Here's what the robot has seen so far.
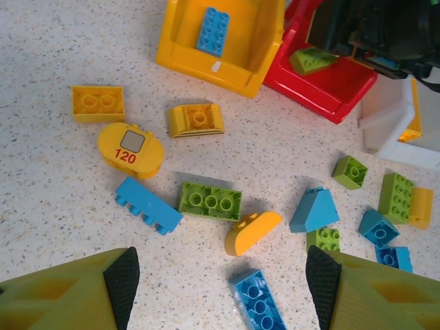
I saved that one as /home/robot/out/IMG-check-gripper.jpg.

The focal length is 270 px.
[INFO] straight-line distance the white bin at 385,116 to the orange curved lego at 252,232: 23.9 centimetres
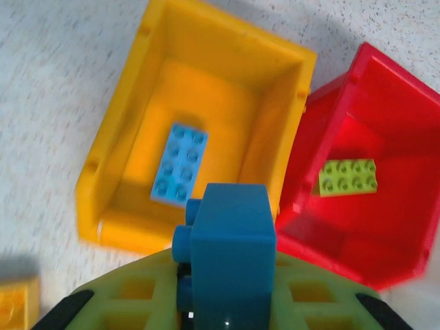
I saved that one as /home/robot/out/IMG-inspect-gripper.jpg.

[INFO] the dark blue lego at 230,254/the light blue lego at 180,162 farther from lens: The light blue lego
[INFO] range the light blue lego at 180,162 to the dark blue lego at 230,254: 16.3 centimetres
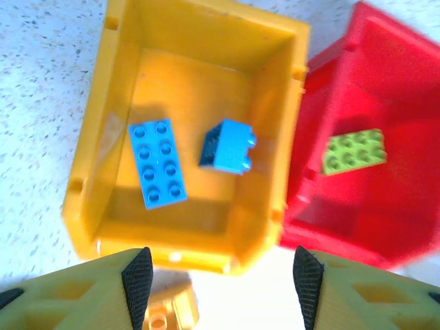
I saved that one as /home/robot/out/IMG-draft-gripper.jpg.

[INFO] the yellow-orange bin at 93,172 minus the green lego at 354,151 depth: -9.2 centimetres
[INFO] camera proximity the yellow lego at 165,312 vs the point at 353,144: The yellow lego at 165,312
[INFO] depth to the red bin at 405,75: 21.9 centimetres
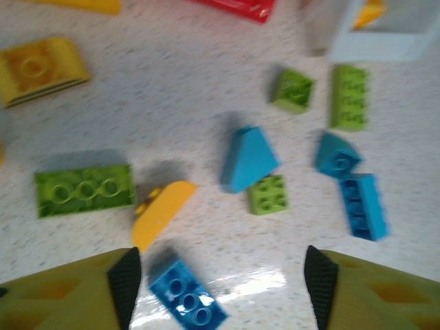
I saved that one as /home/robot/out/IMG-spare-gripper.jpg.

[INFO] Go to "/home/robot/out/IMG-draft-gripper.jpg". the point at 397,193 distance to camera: 22.7 centimetres
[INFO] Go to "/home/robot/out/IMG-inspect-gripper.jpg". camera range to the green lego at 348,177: 25.3 centimetres
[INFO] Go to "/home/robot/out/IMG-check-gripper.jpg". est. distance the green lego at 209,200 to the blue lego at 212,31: 20.7 centimetres
